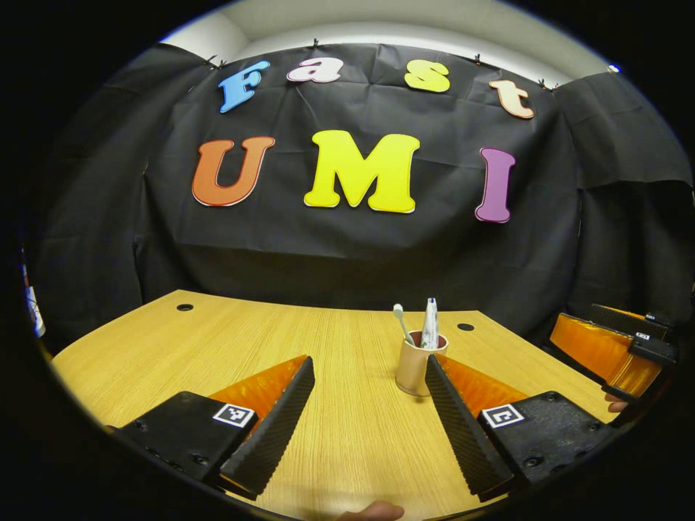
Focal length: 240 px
Comparing the cup near <415, 369> and the point at <382, 299>, the more distant object is the point at <382, 299>.
Between the toothpaste near <430, 330> and the point at <369, 320>, the greater distance from the camera belongs to the point at <369, 320>.
In camera coordinates, the point at <403, 175> has a depth of 0.555 m.
The Euclidean distance from the cup near <415, 369> to the toothpaste near <430, 330> measures 0.064 m.
The z-distance from the camera to the point at <284, 145> is 0.541 m.
In this image, the depth of the point at <203, 210> is roughly 0.553 m.
A straight line from the point at <403, 175> to the point at <452, 187> would be 0.140 m long.
